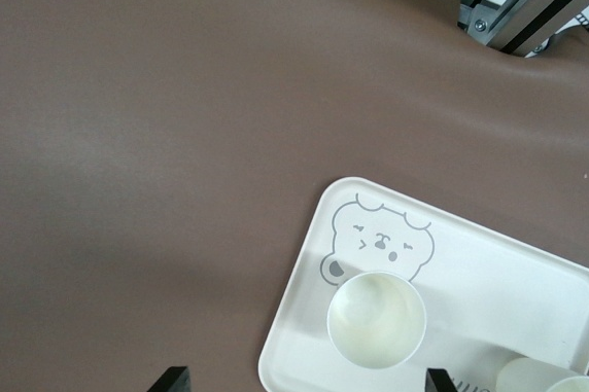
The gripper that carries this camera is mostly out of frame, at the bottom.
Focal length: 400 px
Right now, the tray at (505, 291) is 11.6 inches from the gripper tips.
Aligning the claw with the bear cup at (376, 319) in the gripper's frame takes 2.0 inches to the right and 1.4 inches down.
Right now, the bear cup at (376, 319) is 9.0 inches from the gripper tips.
